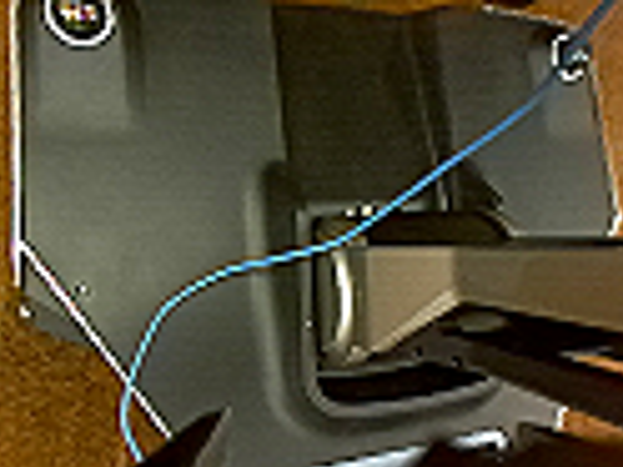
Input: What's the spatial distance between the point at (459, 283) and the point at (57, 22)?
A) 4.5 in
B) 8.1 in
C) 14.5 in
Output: C
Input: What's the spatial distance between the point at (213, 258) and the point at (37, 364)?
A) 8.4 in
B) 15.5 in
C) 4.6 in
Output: B
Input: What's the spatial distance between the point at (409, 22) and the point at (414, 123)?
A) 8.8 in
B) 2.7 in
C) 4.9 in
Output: C
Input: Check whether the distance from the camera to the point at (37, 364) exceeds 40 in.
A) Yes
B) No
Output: B
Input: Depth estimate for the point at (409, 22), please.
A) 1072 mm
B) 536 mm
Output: B
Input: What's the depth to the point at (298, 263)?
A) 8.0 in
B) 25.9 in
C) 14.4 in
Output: C
